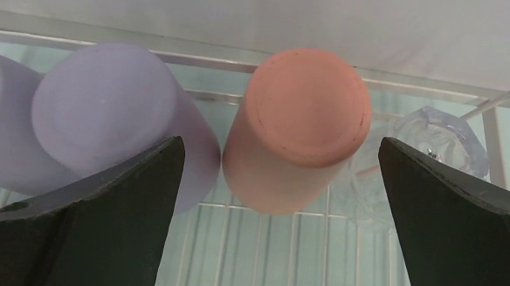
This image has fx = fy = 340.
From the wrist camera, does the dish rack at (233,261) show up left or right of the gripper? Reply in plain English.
From the hand's current position, the dish rack at (233,261) is to the left.

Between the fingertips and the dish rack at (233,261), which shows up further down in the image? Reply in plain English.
The dish rack at (233,261) is further down in the image.

